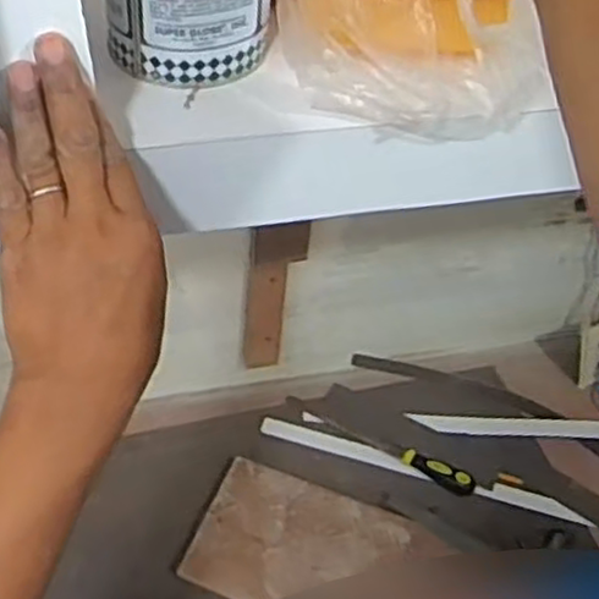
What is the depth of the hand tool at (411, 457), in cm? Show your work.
Edges: (288, 397), (474, 489)
Actual size across the line of sight ≈ 30.8 cm
Size in pixels = √((474 − 288)² + (489 − 397)²) = 208 px
Focal length ≈ 850 px
Depth = focal length × actual size ÷ size in pixels = 850 × 30.8 ÷ 208 = 125.9 cm
